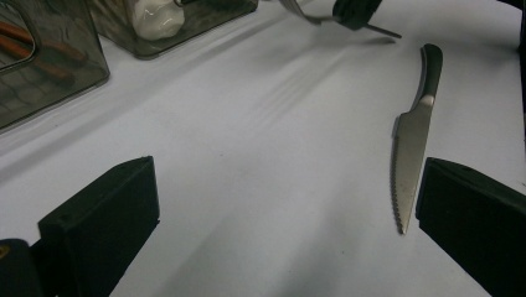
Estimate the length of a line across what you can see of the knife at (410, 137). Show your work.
Physical size ≈ 2.1 cm
Edge pixels: (395, 134), (425, 140)
Size in pixels = sqrt((425 - 395)^2 + (140 - 134)^2) = 31 px
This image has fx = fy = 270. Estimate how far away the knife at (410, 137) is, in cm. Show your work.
Distance = focal length * physical size / size in pixels = 270 * 2.1 / 31 = 18.3 cm
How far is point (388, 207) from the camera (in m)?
0.148
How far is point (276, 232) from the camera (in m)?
0.131
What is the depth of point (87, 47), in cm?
15.8
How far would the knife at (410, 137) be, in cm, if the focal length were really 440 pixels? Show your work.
Distance = focal length * physical size / size in pixels = 440 * 2.1 / 31 = 29.8 cm
